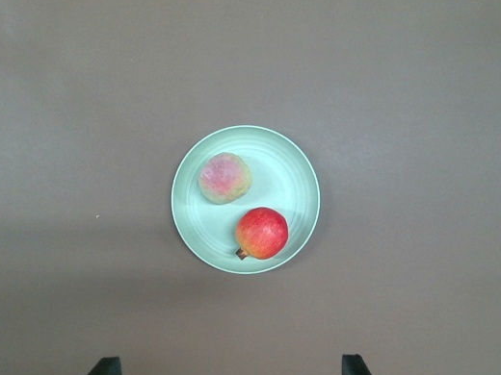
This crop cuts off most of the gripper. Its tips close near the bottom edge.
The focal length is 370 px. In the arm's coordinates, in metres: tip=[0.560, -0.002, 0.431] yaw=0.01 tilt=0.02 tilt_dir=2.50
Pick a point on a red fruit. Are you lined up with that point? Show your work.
Red fruit: pixel (261, 231)
Spot straight below the gripper: (251, 243)
Error right in the picture ~ 0.014 m
Error up in the picture ~ 0.017 m
Picture right, in the arm's axes = (cos(yaw), sin(yaw)) = (cos(0.01), sin(0.01)) = (1.000, 0.010)
Picture up, in the arm's axes = (-sin(yaw), cos(yaw)) = (-0.010, 1.000)
Move = error right * picture right + error up * picture up = 0.014 * (1.000, 0.010) + 0.017 * (-0.010, 1.000) = (0.014, 0.017) m
Target = tip + move = (0.560, -0.002) + (0.014, 0.017) = (0.574, 0.015) m
Distance to move = sqrt(0.014**2 + 0.017**2) = 0.022 m
Lined up (within 0.02 m)? 0.022 >= 0.02, so no
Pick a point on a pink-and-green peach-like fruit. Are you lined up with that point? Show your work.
Pink-and-green peach-like fruit: pixel (225, 178)
Spot straight below the gripper: (251, 243)
Error right in the picture ~ -0.034 m
Error up in the picture ~ 0.091 m
Picture right, in the arm's axes = (cos(yaw), sin(yaw)) = (cos(0.01), sin(0.01)) = (1.000, 0.010)
Picture up, in the arm's axes = (-sin(yaw), cos(yaw)) = (-0.010, 1.000)
Move = error right * picture right + error up * picture up = -0.034 * (1.000, 0.010) + 0.091 * (-0.010, 1.000) = (-0.035, 0.091) m
Target = tip + move = (0.560, -0.002) + (-0.035, 0.091) = (0.525, 0.089) m
Distance to move = sqrt((-0.035)**2 + 0.091**2) = 0.097 m
Lined up (within 0.02 m)? 0.097 >= 0.02, so no
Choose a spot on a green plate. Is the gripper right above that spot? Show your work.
Green plate: pixel (285, 185)
Spot straight below the gripper: (251, 243)
Error right in the picture ~ 0.053 m
Error up in the picture ~ 0.081 m
Picture right, in the arm's axes = (cos(yaw), sin(yaw)) = (cos(0.01), sin(0.01)) = (1.000, 0.010)
Picture up, in the arm's axes = (-sin(yaw), cos(yaw)) = (-0.010, 1.000)
Move = error right * picture right + error up * picture up = 0.053 * (1.000, 0.010) + 0.081 * (-0.010, 1.000) = (0.052, 0.082) m
Target = tip + move = (0.560, -0.002) + (0.052, 0.082) = (0.612, 0.080) m
Distance to move = sqrt(0.052**2 + 0.082**2) = 0.097 m
Lined up (within 0.02 m)? 0.097 >= 0.02, so no
